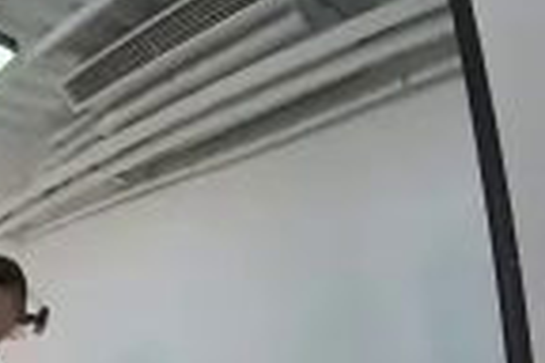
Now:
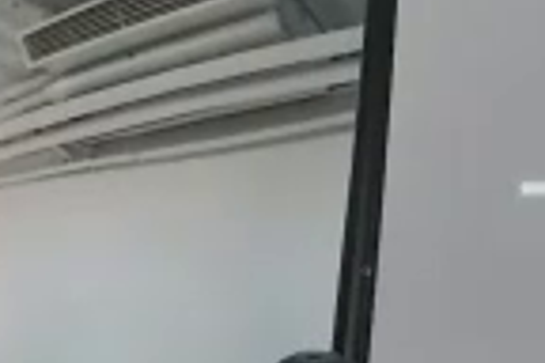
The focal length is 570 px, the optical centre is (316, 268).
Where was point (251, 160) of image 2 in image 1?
[302, 151]
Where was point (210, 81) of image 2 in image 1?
[250, 88]
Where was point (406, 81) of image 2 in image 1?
[506, 121]
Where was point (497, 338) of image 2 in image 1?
out of view
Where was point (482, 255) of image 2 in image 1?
out of view
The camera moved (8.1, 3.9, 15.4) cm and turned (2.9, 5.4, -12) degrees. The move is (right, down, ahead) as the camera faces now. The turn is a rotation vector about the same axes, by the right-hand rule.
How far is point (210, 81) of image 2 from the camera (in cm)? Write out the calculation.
In image 1: (250, 88)
Lens distortion: too large to triangulate
Depth by eye ≈ 222.6 cm
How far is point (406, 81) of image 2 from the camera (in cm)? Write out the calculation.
In image 1: (506, 121)
Lens distortion: too large to triangulate
Depth by eye ≈ 31.2 cm
